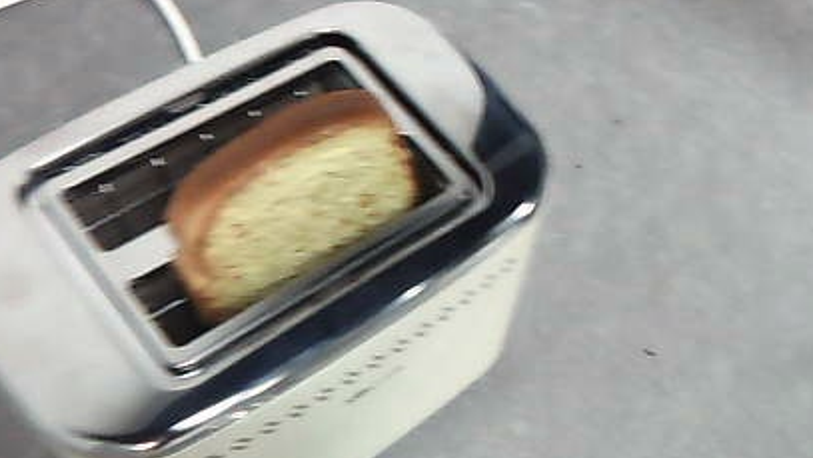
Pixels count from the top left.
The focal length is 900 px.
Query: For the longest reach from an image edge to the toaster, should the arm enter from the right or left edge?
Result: Right.
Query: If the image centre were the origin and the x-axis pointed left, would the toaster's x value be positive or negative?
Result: Positive.
